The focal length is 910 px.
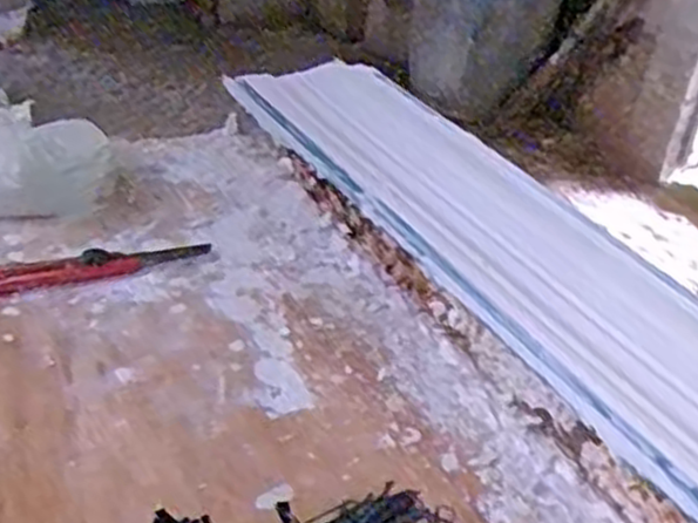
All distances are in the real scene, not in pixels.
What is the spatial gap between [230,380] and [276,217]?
0.788ft

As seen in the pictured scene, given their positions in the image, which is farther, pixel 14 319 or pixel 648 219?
pixel 648 219

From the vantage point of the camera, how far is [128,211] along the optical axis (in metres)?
0.85

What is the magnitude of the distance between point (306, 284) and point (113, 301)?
164 millimetres

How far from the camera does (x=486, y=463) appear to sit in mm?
632

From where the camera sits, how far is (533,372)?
65.5cm

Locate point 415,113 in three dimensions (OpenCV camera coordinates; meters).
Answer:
(0.072, -0.160, 0.982)

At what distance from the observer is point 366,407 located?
0.65 m

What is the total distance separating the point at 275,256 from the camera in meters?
0.80

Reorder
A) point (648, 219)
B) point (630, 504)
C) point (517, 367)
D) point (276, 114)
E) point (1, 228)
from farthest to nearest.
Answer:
point (648, 219) > point (276, 114) > point (1, 228) > point (517, 367) > point (630, 504)

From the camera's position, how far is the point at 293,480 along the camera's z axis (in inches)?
23.12

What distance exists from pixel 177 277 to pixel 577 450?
34.8cm

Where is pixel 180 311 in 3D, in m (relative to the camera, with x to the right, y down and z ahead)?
(-0.137, 0.040, 0.727)

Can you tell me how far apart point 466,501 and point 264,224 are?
352mm

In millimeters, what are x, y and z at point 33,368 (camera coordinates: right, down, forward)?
(-227, 77, 641)

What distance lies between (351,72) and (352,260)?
0.999 feet

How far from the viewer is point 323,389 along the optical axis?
2.196 feet

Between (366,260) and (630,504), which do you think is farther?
(366,260)

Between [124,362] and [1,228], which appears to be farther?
[1,228]

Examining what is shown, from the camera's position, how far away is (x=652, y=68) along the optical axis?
2784mm

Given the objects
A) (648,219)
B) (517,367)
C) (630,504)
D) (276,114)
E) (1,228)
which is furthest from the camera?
(648,219)

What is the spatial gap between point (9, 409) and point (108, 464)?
8.7cm

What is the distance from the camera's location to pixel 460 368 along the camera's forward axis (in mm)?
710
